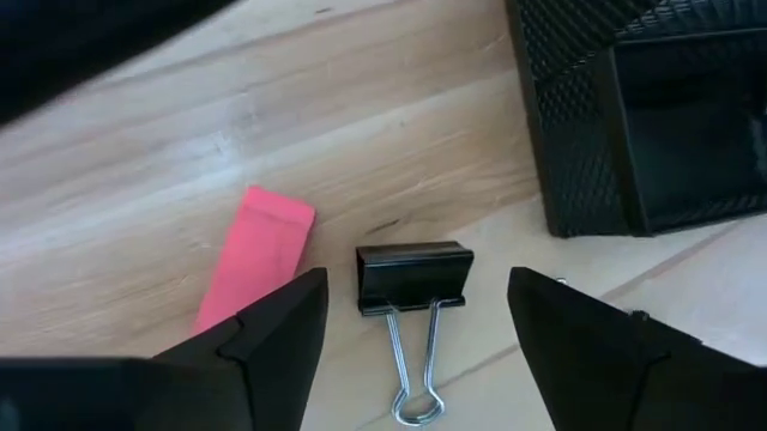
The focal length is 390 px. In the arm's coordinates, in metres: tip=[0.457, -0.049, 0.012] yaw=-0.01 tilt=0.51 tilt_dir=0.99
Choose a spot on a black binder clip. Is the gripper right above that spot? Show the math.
Black binder clip: pixel (414, 278)
Going straight down, the gripper lands at: (418, 285)
Error right in the image ≈ -0.001 m
Error up in the image ≈ 0.002 m
Image right, in the arm's axes = (cos(yaw), sin(yaw)) = (cos(-0.01), sin(-0.01)) = (1.000, -0.010)
Image up, in the arm's axes = (-sin(yaw), cos(yaw)) = (0.010, 1.000)
Move = error right × image right + error up × image up = -0.001 × (1.000, -0.010) + 0.002 × (0.010, 1.000) = (-0.001, 0.002) m
New position = tip + move = (0.457, -0.049) + (-0.001, 0.002) = (0.456, -0.047) m
Distance to move = √((-0.001)² + 0.002²) = 0.002 m
Lined up (within 0.02 m)? 0.002 < 0.02, so yes
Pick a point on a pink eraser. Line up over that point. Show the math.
Pink eraser: pixel (258, 254)
Going straight down, the gripper lands at: (418, 285)
Error right in the image ≈ -0.044 m
Error up in the image ≈ 0.010 m
Image right, in the arm's axes = (cos(yaw), sin(yaw)) = (cos(-0.01), sin(-0.01)) = (1.000, -0.010)
Image up, in the arm's axes = (-sin(yaw), cos(yaw)) = (0.010, 1.000)
Move = error right × image right + error up × image up = -0.044 × (1.000, -0.010) + 0.010 × (0.010, 1.000) = (-0.044, 0.010) m
New position = tip + move = (0.457, -0.049) + (-0.044, 0.010) = (0.413, -0.039) m
Distance to move = √((-0.044)² + 0.010²) = 0.045 m
Lined up already (within 0.02 m)? 0.045 ≥ 0.02, so no
